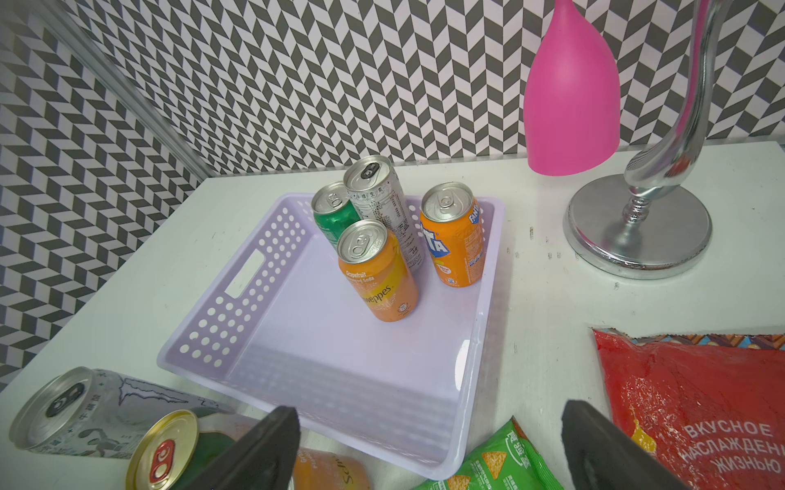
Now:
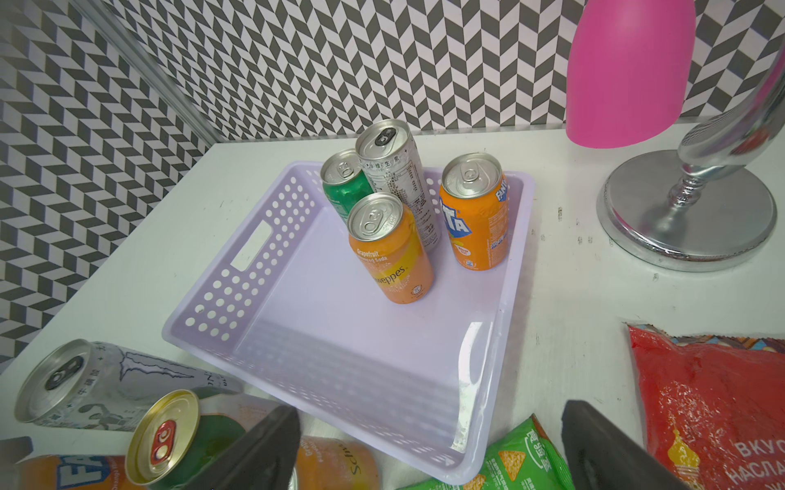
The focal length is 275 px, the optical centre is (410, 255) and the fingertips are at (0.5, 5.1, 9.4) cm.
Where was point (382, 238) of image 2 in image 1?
[369, 260]
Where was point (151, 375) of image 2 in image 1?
[148, 400]
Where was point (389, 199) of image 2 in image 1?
[375, 225]
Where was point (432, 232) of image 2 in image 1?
[416, 254]
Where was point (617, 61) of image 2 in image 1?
[559, 106]
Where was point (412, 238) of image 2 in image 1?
[396, 259]
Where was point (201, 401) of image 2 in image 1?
[199, 419]
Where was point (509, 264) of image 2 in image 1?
[483, 280]
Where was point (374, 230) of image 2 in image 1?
[362, 253]
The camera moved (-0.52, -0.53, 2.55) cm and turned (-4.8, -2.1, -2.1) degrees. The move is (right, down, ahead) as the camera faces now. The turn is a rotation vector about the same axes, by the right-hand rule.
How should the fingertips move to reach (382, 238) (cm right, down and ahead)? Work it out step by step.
Same point in image 1: (369, 260)
Lens distortion: small
Corrected for the turn = (369, 260) rotated by (4.8, 2.1, 2.1) degrees = (379, 236)
Disparity in x = 379 - 382 = -3 px, too small to triangulate
Depth by eye ≈ 23.8 cm
Right of the camera = (x - centre x) · depth / focal length = (382 - 410) · 23.8 / 275 = -2.4 cm
Down from the camera = (y - centre y) · depth / focal length = (238 - 255) · 23.8 / 275 = -1.5 cm
From the fingertips = (right, down, depth) - fingertips = (-2.4, -1.5, 23.8) - (0.5, 5.1, 9.4) = (-2.9, -6.6, 14.4) cm
Is that point where the fingertips would close? no
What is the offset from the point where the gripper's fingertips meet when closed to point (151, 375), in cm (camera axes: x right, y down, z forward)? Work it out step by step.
Same point in image 1: (148, 400)
Lens distortion: small
Corrected for the turn = (148, 400) rotated by (4.8, 2.1, 2.1) degrees = (171, 359)
Disparity in x = 171 - 151 = 20 px
Pixels from centre = 171 - 410 = -239 px
Depth = (focal length · move right - pixels from centre · move ahead) / disparity = (275 · (-0.52) - (-239) · 2.55) / 20 = (-143 - (-609.45)) / 20 = 466.45 / 20 = 23.3 cm
Right of the camera ≈ -22.2 cm
Down from the camera ≈ 9.5 cm
From the fingertips = (right, down, depth) - fingertips = (-22.2, 9.5, 23.3) - (0.5, 5.1, 9.4) = (-22.7, 4.4, 13.9) cm
Is that point where the fingertips would close? no
